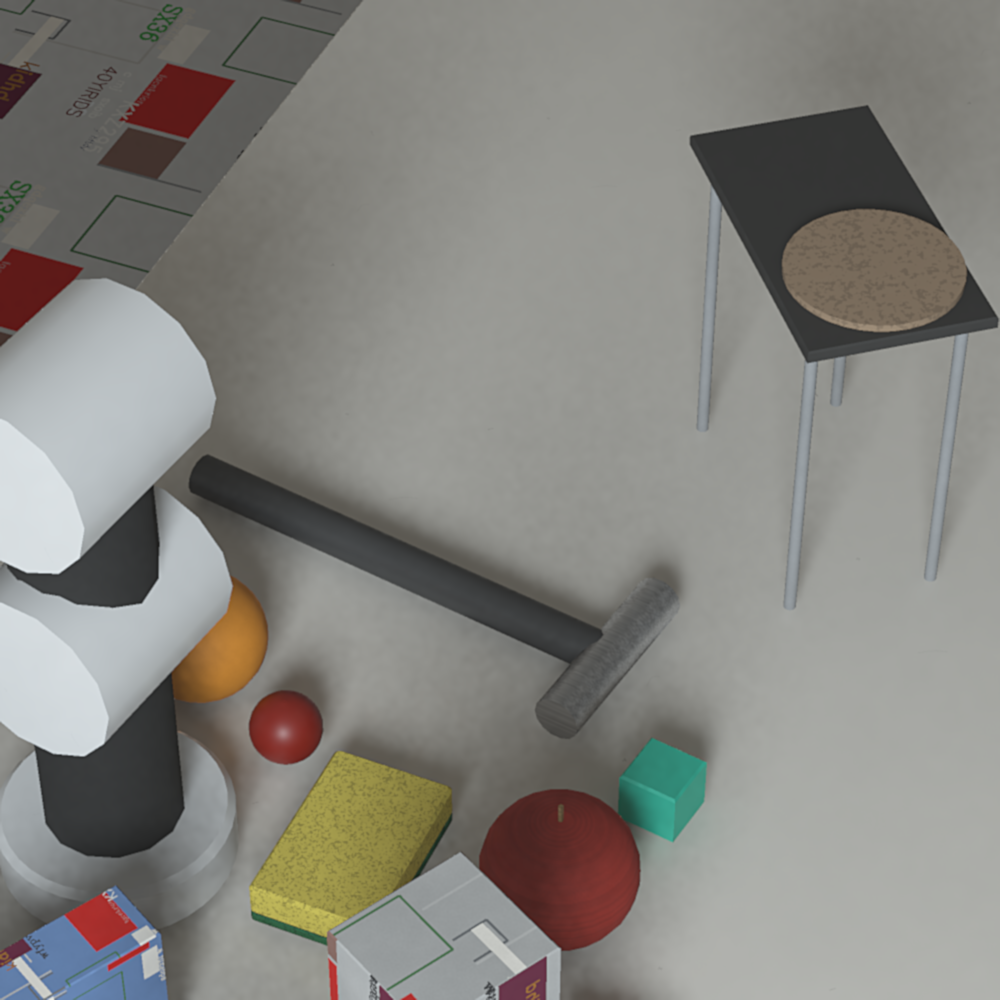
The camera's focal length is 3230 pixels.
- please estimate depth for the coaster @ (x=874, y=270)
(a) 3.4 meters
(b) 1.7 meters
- (b)
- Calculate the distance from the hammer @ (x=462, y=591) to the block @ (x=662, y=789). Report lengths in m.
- 0.2 meters
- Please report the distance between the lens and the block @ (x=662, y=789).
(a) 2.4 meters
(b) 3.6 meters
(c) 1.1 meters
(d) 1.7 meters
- (d)
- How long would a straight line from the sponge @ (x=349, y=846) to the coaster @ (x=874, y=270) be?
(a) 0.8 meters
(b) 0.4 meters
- (b)
